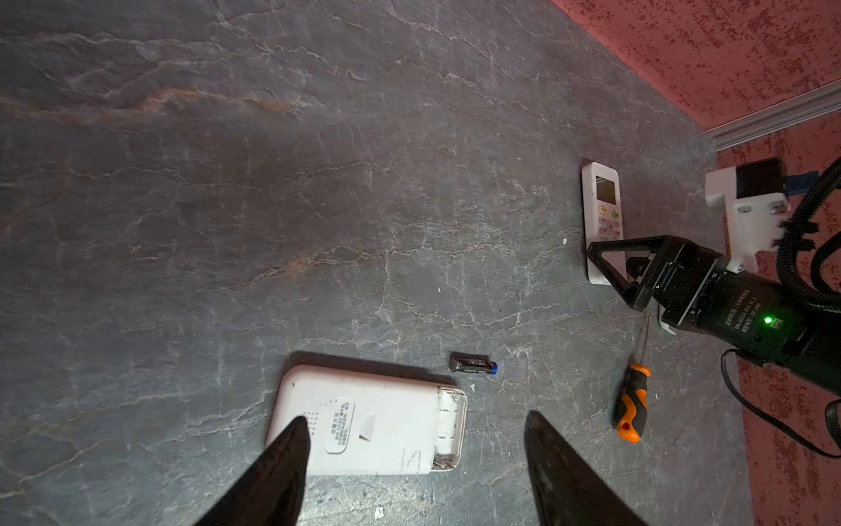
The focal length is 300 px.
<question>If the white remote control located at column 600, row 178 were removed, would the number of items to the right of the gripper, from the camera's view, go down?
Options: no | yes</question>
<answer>yes</answer>
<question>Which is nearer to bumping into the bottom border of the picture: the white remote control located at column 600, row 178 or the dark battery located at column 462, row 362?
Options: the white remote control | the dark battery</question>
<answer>the dark battery</answer>
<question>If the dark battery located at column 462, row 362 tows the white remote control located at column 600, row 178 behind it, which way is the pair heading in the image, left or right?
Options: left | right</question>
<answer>left</answer>
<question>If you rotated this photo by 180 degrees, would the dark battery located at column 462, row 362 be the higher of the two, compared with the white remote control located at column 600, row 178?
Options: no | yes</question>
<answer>yes</answer>
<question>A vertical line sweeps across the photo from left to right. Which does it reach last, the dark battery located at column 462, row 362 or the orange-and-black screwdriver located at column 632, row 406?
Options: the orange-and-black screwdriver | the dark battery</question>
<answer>the orange-and-black screwdriver</answer>
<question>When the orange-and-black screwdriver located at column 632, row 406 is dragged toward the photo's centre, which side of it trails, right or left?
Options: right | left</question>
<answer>right</answer>
